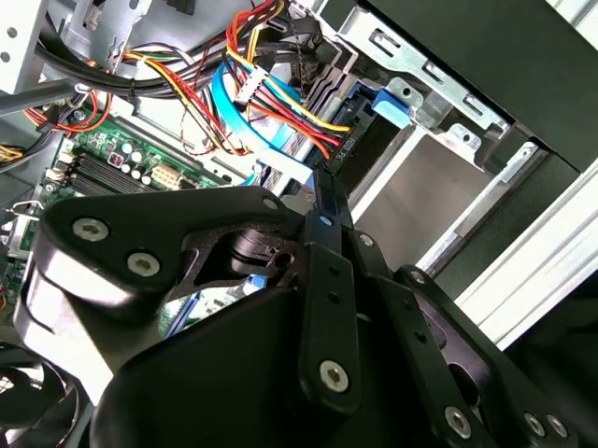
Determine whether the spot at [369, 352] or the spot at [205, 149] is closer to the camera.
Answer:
The spot at [369, 352].
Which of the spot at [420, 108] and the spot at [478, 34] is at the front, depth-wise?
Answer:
The spot at [478, 34].
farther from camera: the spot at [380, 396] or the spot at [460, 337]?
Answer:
The spot at [460, 337].
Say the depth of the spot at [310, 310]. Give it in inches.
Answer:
3.1 inches.
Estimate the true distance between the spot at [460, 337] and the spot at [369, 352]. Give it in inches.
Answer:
1.3 inches.
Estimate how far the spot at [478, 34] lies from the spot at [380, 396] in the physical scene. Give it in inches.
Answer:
5.1 inches.
